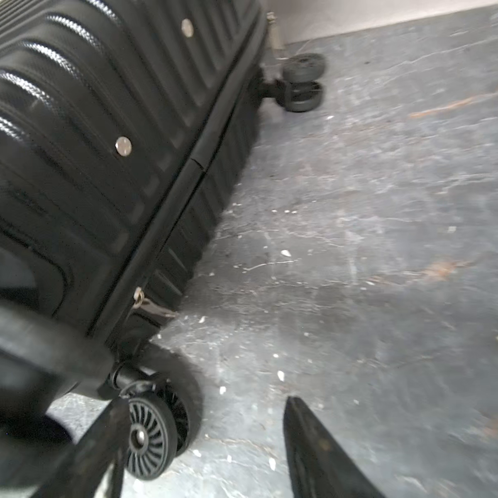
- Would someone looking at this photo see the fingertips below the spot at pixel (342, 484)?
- No.
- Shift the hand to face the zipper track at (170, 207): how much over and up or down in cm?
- Left 3.4cm / up 1.9cm.
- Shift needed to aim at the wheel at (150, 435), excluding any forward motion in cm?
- Left 4.5cm / down 11.2cm.
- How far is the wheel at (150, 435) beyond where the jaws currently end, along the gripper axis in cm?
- 6.0cm.
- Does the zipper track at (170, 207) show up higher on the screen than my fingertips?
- Yes.
